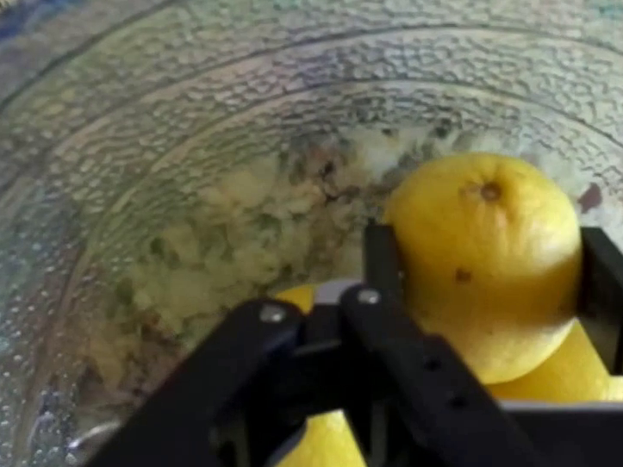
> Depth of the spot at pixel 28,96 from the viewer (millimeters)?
That's 123 mm.
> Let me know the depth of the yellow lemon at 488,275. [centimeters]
Looks like 14.4 cm.
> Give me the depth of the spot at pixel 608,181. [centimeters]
That's 19.0 cm.
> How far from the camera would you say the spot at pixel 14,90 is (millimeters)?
The spot at pixel 14,90 sits about 119 mm away.
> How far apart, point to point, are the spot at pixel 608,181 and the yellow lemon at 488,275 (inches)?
About 2.9 in.
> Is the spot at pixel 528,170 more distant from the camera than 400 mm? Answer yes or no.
no
